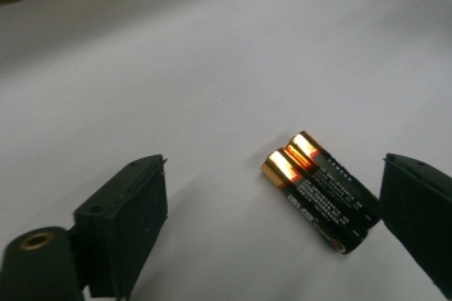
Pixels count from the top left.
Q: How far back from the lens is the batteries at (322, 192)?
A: That's 117 mm.
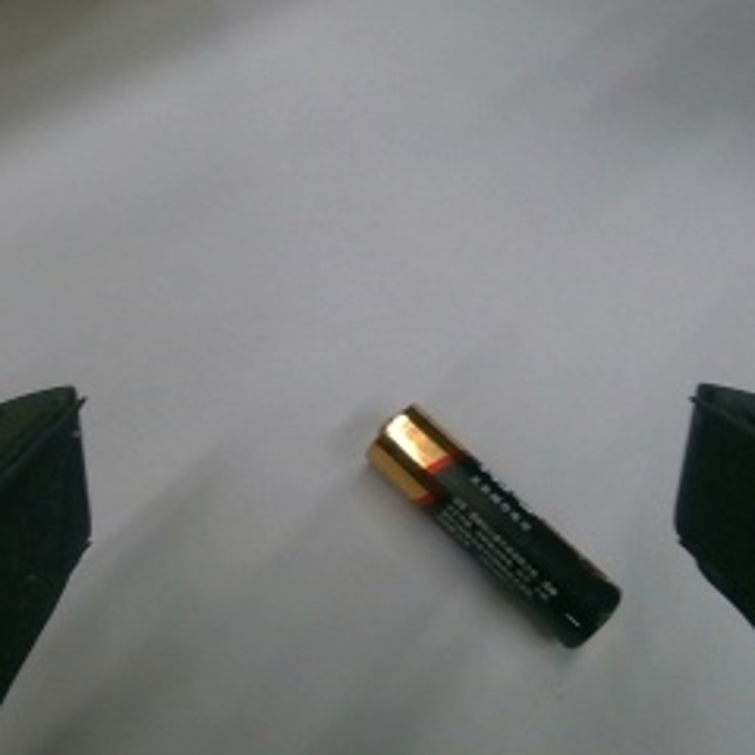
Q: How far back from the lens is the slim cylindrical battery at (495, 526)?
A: That's 121 mm.
